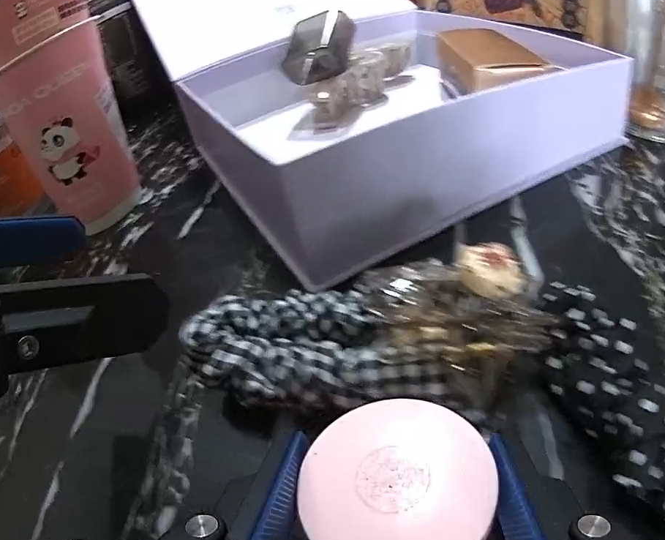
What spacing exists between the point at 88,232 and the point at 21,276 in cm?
6.6

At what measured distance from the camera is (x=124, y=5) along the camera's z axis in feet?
1.32

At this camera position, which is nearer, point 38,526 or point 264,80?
point 38,526

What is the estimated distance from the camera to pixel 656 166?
21.2 cm

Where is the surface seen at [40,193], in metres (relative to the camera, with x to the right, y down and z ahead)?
(-0.263, -0.074, 0.339)

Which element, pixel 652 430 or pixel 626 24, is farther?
pixel 626 24

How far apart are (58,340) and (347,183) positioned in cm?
11.4

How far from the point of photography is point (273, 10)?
35.1cm

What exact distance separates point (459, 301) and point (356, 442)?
5.1cm

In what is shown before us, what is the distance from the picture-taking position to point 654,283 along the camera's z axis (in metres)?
0.15

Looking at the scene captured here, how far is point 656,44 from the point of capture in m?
0.19

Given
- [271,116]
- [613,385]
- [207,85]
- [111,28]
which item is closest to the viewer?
[613,385]

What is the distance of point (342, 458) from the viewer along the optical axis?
105 millimetres

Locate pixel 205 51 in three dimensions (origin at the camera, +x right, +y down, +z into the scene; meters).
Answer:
(-0.106, -0.176, 0.324)

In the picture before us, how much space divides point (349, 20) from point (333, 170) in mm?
192

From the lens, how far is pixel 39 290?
0.08m

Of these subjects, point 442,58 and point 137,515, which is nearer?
point 137,515

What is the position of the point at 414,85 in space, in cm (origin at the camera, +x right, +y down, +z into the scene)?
(6.3, -15.3, 34.6)

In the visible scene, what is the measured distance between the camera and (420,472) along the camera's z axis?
0.10 meters

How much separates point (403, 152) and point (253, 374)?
0.10m

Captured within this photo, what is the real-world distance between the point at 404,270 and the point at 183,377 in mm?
95

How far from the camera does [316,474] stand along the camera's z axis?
10.3cm

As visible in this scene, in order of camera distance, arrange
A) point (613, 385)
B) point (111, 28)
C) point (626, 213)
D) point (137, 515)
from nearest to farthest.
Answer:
point (613, 385) → point (137, 515) → point (626, 213) → point (111, 28)
